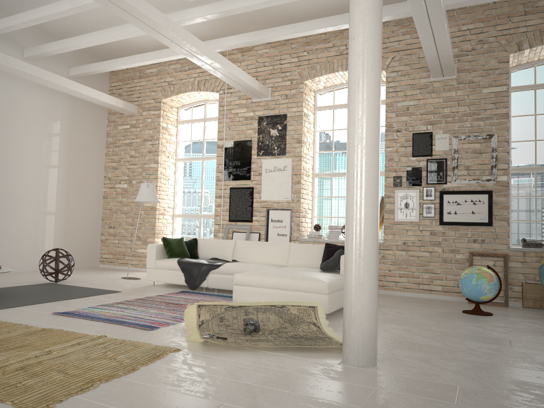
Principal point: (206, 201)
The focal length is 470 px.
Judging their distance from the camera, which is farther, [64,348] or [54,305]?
[54,305]

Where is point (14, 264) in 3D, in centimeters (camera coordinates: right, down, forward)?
(-363, 119, 894)

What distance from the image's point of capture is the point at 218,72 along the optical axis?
7.71m

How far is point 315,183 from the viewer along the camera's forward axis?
9175 mm

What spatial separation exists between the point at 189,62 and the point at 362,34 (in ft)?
22.8

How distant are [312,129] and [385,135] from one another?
1564 mm

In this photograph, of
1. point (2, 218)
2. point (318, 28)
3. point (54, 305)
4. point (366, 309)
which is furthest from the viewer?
point (2, 218)

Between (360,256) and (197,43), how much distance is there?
4.50 metres

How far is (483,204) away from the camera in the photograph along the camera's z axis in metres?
7.12

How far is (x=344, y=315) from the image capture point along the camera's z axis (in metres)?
3.42

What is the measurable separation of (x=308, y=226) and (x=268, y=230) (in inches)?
31.4

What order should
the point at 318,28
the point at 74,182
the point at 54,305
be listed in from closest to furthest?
the point at 54,305 → the point at 318,28 → the point at 74,182

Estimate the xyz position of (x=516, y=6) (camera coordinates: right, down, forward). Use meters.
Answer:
(4.65, -2.93, 7.10)

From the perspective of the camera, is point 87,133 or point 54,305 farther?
point 87,133

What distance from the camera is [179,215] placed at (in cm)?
1066

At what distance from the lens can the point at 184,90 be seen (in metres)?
10.0

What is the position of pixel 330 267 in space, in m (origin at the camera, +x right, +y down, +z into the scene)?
(1.62, 0.86, 6.21)

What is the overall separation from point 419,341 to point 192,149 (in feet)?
23.8

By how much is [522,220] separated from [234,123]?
5171mm

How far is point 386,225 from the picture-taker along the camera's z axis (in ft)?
25.6

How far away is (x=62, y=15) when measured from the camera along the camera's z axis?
7190 mm

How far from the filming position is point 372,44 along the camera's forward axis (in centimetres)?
344

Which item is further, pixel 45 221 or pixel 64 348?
pixel 45 221
